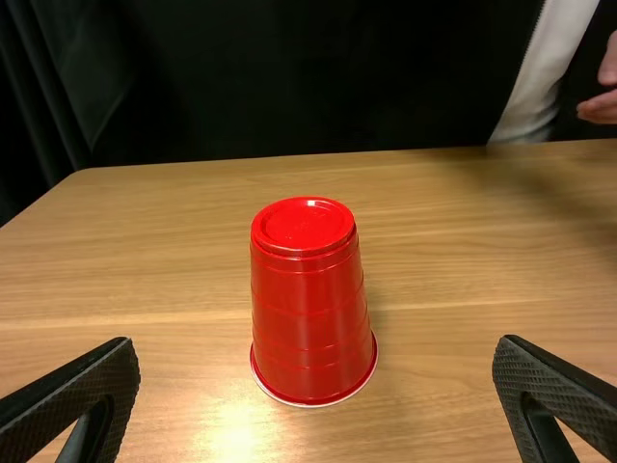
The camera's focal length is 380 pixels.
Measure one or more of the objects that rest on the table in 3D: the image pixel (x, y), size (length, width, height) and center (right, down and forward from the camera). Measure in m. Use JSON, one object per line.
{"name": "red plastic cup", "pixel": [314, 344], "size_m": [0.074, 0.072, 0.112], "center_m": [0.002, 0.049, 0.243]}

